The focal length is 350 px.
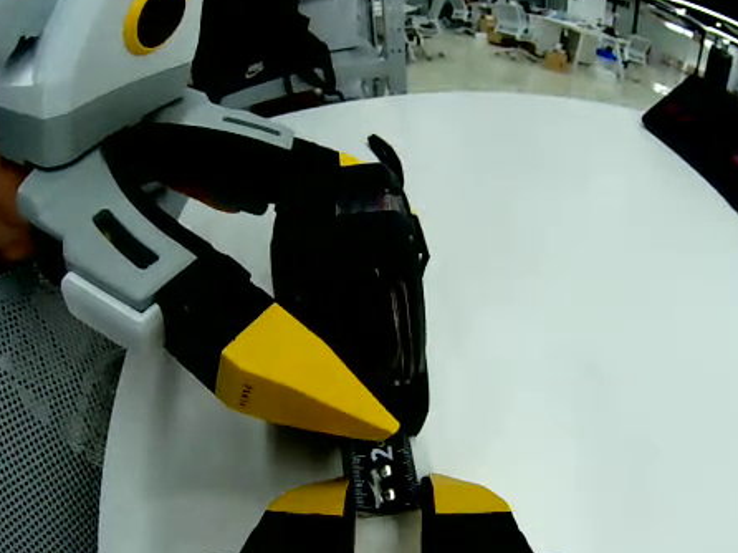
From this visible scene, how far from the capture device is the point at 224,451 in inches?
5.32

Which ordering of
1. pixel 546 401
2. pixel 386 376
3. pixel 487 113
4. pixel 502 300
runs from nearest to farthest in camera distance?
pixel 386 376
pixel 546 401
pixel 502 300
pixel 487 113

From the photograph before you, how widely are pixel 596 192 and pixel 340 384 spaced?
0.824ft

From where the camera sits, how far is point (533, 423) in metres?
0.128

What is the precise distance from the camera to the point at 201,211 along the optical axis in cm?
29.0

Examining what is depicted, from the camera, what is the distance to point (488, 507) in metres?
0.074

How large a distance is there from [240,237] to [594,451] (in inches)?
10.20

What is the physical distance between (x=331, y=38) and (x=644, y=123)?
1.152 meters

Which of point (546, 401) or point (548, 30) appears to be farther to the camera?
point (548, 30)

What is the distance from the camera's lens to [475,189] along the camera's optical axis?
238mm

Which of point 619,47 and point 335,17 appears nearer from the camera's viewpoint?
point 335,17

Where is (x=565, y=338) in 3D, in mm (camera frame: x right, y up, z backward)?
(97, -30, -152)

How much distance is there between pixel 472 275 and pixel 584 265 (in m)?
0.073

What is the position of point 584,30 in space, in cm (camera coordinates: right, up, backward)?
(218.6, 265.8, -248.4)

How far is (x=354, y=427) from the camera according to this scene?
0.090 metres

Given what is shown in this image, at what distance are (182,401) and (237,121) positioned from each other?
0.142 m

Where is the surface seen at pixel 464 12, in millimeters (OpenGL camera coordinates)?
(1199, 3589, -3614)

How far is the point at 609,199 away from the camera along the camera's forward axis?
22.3 cm

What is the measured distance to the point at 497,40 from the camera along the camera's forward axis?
3377 millimetres

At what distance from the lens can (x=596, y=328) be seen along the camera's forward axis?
153 millimetres

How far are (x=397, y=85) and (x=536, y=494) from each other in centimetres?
114.1

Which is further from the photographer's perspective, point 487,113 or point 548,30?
point 548,30

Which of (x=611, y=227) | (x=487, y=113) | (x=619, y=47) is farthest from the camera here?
(x=619, y=47)
